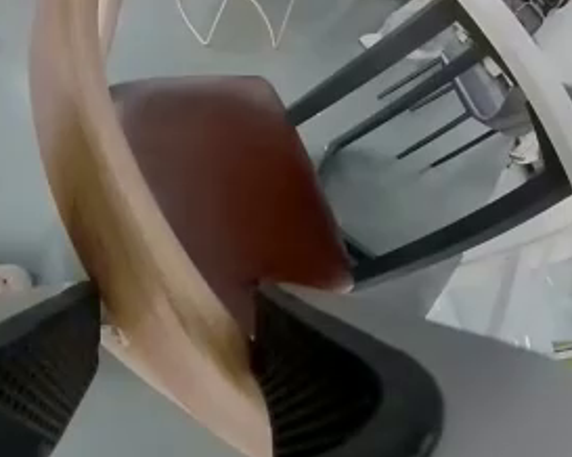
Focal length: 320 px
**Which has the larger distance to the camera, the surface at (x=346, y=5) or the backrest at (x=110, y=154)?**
the surface at (x=346, y=5)

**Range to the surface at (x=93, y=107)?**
approximately 0.076 metres

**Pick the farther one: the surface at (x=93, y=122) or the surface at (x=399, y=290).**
the surface at (x=399, y=290)

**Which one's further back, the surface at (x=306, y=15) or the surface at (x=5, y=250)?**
the surface at (x=306, y=15)

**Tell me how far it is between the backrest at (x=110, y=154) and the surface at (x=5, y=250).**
approximately 0.697 metres

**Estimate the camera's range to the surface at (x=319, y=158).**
approximately 1.191 metres

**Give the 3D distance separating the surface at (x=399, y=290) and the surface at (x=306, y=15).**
approximately 1.367 metres

